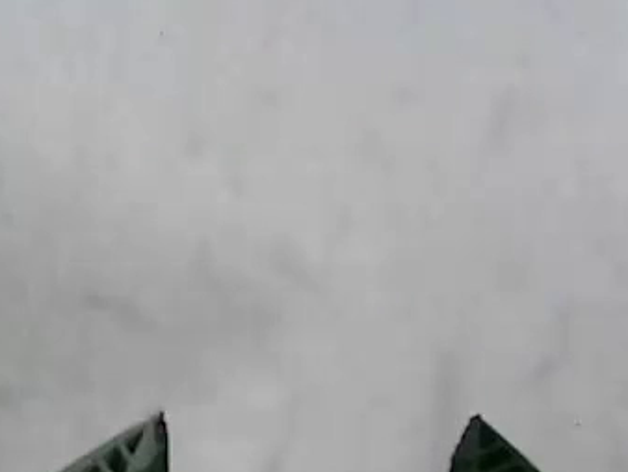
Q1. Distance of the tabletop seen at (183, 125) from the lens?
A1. About 0.162 metres.

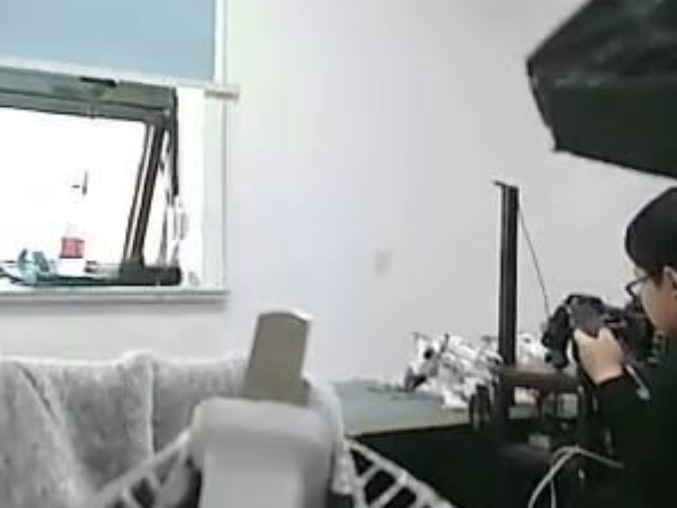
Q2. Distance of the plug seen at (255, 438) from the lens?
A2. About 0.115 metres.

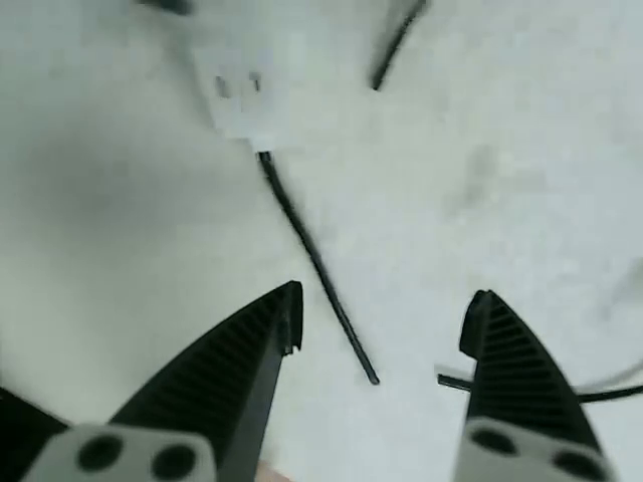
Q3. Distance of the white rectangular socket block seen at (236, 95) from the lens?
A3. About 0.182 metres.

